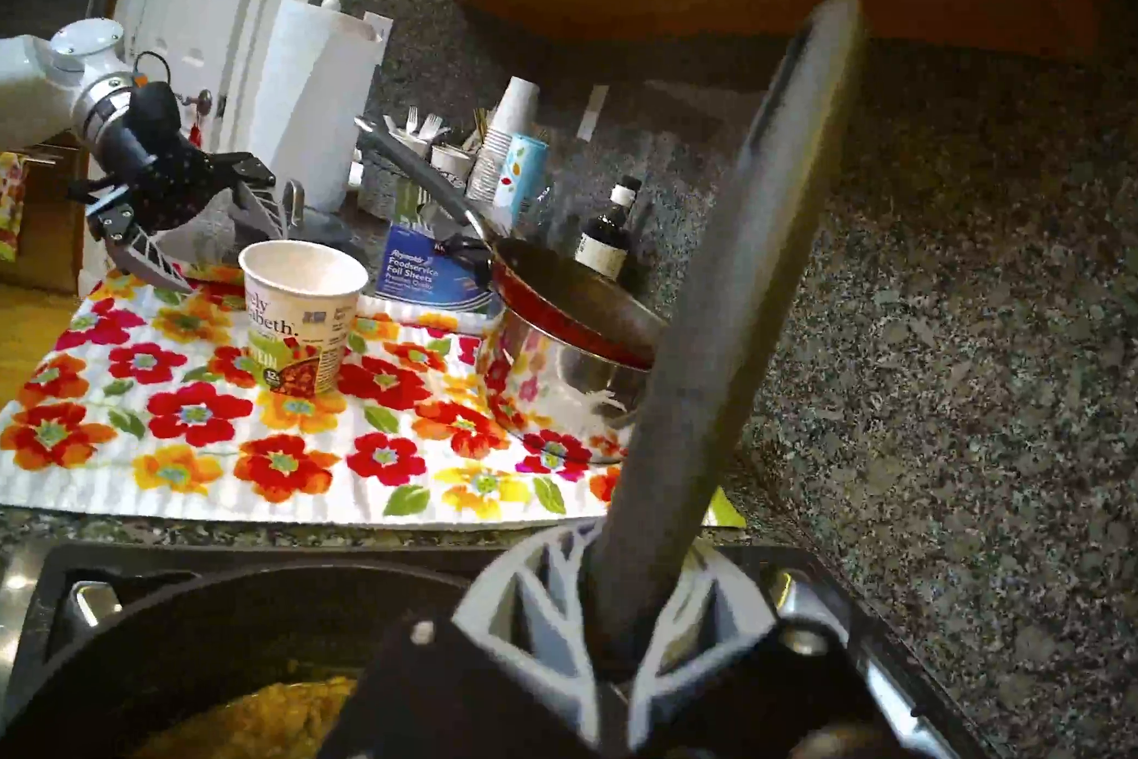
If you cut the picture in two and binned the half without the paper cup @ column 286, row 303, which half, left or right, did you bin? Right.
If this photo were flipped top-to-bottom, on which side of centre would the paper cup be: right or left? Left.
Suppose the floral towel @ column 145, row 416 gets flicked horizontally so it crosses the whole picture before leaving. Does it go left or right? Right.
